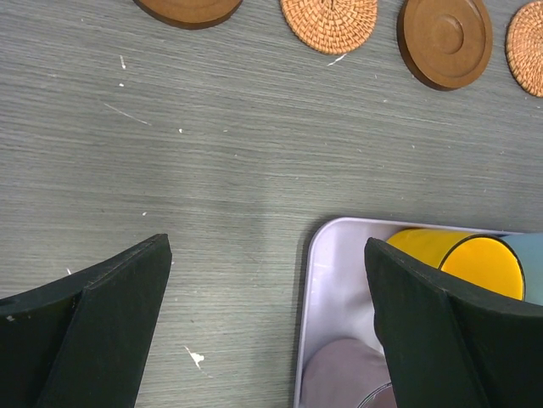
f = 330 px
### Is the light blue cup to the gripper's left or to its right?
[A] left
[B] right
B

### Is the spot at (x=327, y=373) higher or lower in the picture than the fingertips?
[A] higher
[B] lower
B

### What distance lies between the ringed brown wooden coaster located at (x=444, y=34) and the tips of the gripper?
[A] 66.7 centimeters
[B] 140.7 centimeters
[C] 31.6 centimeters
C

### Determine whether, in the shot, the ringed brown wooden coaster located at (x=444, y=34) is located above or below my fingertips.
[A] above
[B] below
A

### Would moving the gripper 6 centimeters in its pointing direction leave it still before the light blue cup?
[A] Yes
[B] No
A

